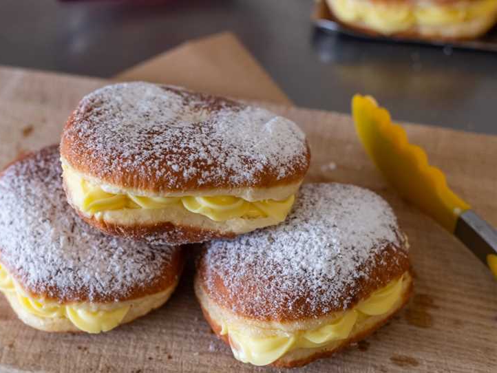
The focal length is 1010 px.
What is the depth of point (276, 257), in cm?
47.6
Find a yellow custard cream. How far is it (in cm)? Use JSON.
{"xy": [192, 204], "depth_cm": 46.8}
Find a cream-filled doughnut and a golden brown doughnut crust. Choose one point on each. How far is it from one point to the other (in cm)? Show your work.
Cream-filled doughnut: at (178, 164), depth ≈ 45.8 cm
Golden brown doughnut crust: at (172, 153), depth ≈ 46.2 cm
Offset in the image plane ≈ 0.6 cm
Depth offset = 46.2 - 45.8 = 0.4 cm
Total distance = √(offset in the image plane² + depth offset²) = √(0.6² + 0.4²) = 0.7 cm
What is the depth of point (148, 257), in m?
0.492
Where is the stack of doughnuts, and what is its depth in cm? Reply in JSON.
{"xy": [184, 195], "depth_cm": 46.2}
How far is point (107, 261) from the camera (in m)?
0.484
